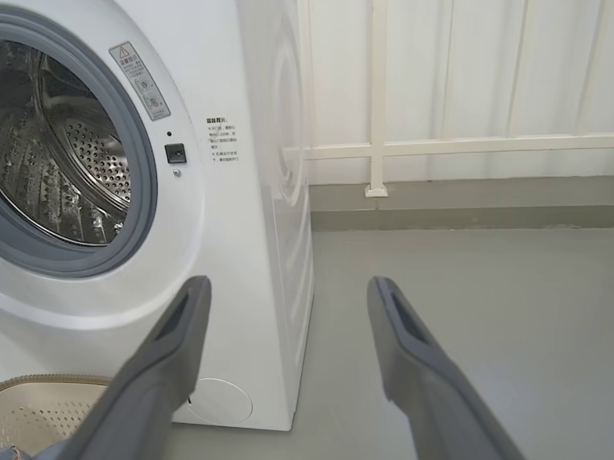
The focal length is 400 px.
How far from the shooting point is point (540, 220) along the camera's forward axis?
1154 mm

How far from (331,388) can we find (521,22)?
0.993 meters

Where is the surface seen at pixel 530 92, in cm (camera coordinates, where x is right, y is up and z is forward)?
(59.2, 36.9, 110.7)

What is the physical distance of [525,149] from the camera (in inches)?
44.67

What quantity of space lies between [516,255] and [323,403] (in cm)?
66.1

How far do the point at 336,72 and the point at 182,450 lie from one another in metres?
0.946

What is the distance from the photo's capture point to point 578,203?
1.130 m

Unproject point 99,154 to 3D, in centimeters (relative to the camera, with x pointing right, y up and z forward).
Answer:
(-37.6, 13.6, 69.1)

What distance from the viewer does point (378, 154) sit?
1.152 meters

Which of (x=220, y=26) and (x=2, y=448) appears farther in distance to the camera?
(x=2, y=448)

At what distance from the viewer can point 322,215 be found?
1.156 meters

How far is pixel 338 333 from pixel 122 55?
631 mm

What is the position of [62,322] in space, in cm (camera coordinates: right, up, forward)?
(-35.0, -13.3, 54.6)

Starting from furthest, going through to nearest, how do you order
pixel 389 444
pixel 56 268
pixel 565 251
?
pixel 565 251, pixel 389 444, pixel 56 268

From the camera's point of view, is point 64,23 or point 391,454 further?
point 391,454

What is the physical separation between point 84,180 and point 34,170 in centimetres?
7.8

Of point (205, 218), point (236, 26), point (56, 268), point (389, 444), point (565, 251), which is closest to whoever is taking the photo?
point (236, 26)

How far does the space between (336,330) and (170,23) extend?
64.6 cm

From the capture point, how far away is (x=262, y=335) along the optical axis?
50.5 cm

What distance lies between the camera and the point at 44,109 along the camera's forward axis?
2.144ft

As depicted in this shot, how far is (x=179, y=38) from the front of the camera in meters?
0.351

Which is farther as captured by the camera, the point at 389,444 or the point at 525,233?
the point at 525,233

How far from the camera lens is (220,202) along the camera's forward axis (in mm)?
424
